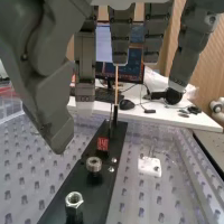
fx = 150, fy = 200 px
Q1. So how far away from us is the spot at (111,169) in this picture, in metres?
A1. About 0.245m.

Q2. So how far away from us is the shiny six-sided nut at (74,200) in this picture, in metres?
A2. About 0.174m.

Q3. So how far away from us is the small red block at (102,144) in this picture, in metres?
A3. About 0.282m.

Q4. So how far away from us is the spot at (62,198) in this picture, in metres?
A4. About 0.188m.

